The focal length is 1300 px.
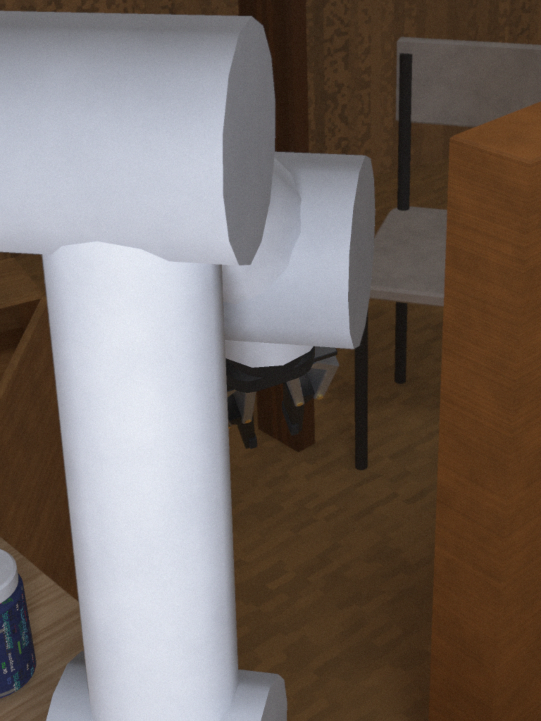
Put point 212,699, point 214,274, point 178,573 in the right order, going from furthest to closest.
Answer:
point 212,699, point 178,573, point 214,274

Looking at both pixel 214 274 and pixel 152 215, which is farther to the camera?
pixel 214 274

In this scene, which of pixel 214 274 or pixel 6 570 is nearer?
pixel 214 274

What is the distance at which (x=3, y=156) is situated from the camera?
0.524 m

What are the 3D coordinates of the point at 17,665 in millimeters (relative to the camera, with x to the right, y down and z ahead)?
(-191, 230, 980)

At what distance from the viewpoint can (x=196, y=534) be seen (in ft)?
2.030

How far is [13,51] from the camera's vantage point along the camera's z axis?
52.9 cm

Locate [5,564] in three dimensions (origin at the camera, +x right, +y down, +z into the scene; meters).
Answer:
(-0.197, 0.151, 0.967)

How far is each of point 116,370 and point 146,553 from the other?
9.7 cm

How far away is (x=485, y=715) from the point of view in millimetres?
1973

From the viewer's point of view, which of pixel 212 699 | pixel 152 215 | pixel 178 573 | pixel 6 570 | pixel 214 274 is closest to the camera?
pixel 152 215

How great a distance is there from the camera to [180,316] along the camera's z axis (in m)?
0.567

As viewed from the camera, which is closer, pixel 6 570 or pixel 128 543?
pixel 128 543

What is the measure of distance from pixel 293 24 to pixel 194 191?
2.034 m

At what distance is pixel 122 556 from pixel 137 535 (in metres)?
0.014

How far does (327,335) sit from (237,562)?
197.7 cm

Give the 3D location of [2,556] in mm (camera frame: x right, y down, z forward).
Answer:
(-201, 147, 975)

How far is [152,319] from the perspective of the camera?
1.843 ft

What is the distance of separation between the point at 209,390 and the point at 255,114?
0.127 metres

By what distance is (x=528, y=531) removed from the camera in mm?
1833

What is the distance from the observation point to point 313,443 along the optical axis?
296.7cm

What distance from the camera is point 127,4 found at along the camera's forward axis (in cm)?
368.8

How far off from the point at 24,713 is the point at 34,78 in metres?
0.599
